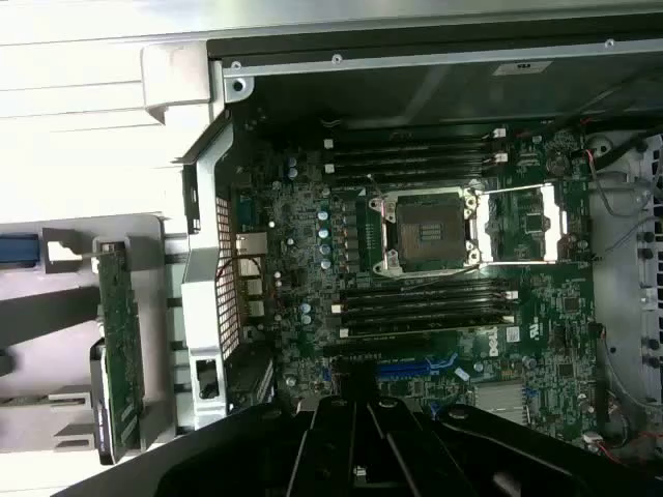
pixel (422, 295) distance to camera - 35.2 centimetres.
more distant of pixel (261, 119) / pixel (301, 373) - Pixel (301, 373).
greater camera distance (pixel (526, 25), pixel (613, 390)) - Pixel (613, 390).
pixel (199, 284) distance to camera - 20.1 centimetres.
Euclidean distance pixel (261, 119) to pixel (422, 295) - 19.4 centimetres.
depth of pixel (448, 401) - 35.7 centimetres.
